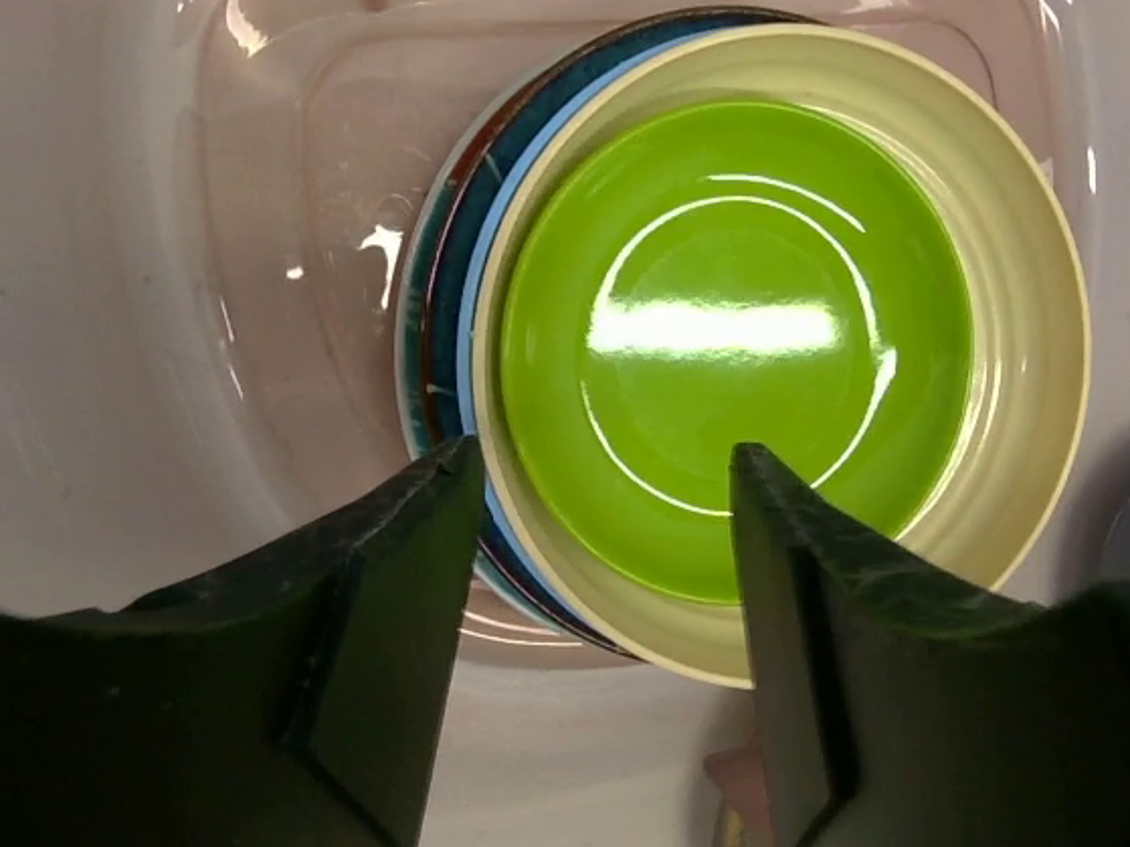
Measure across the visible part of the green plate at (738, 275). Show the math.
Physical span ≈ 14.5 cm
Opposite edges: (511, 438), (952, 251)
Apparent span = √((952 - 511)² + (438 - 251)²) = 479 px
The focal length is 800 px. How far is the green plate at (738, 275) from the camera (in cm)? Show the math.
Distance from the camera = focal length · physical span / apparent span = 800 · 14.5 / 479 = 24.2 cm
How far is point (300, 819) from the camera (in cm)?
7.9
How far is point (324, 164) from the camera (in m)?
0.247
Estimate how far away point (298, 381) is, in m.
0.250
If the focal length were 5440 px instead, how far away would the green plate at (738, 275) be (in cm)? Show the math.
Distance from the camera = focal length · physical span / apparent span = 5440 · 14.5 / 479 = 164.7 cm
